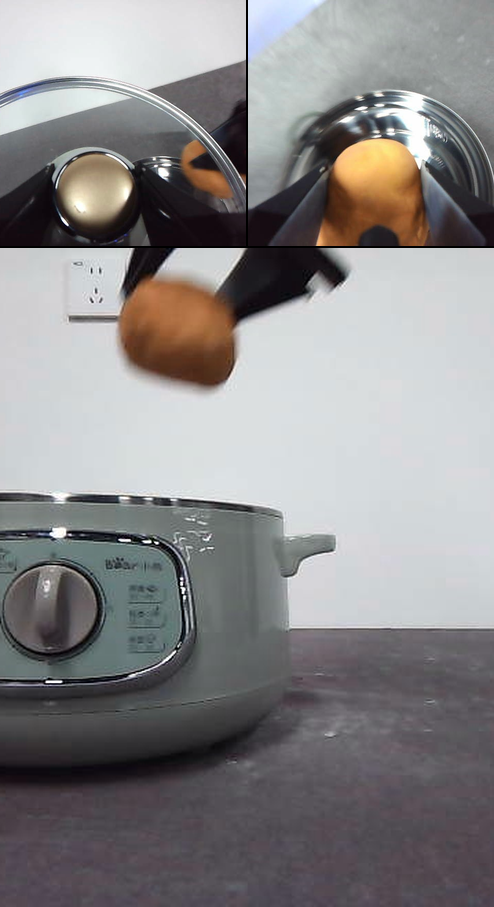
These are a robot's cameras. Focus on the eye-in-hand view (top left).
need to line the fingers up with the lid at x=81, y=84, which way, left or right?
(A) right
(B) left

B

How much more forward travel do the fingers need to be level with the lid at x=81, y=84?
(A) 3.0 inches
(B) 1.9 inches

A

